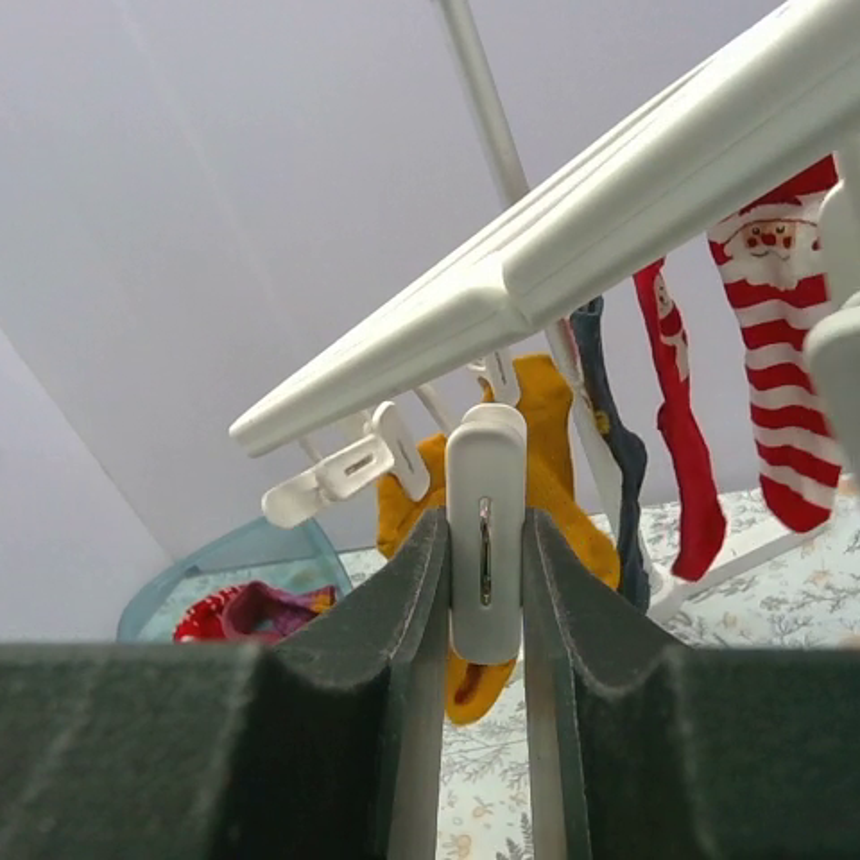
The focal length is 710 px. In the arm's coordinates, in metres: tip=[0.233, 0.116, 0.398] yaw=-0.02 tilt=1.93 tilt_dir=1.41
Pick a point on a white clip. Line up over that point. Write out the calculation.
White clip: at (488, 443)
Where the gripper would land: (488, 528)
Error right in the picture: about 0.010 m
Error up in the picture: about -0.013 m (measured parallel to the ground, though from here the point appears above the landing spot)
Picture right, in the arm's axes = (cos(yaw), sin(yaw)) = (cos(-0.02), sin(-0.02)) = (1.000, -0.020)
Picture up, in the arm's axes = (-sin(yaw), cos(yaw)) = (0.020, 1.000)
Move = error right * picture right + error up * picture up = 0.010 * (1.000, -0.020) + (-0.013) * (0.020, 1.000) = (0.010, -0.013) m
Target = tip + move = (0.233, 0.116) + (0.010, -0.013) = (0.243, 0.103) m
Length of the move = sqrt(0.010^2 + (-0.013)^2) = 0.016 m
Lined up to begin with (within 0.02 m)? 0.016 < 0.02, so yes
